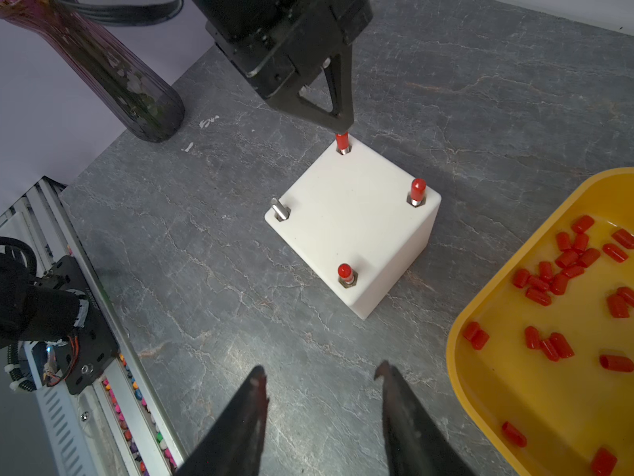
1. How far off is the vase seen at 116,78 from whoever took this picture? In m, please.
0.389 metres
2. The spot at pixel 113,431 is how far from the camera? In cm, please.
32.5 centimetres
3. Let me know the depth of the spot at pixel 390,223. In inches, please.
8.2 inches
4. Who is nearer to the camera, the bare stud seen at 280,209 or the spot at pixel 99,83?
the bare stud seen at 280,209
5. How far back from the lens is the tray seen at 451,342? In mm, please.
209 millimetres
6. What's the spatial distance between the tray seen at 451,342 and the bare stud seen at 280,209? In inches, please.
6.7 inches
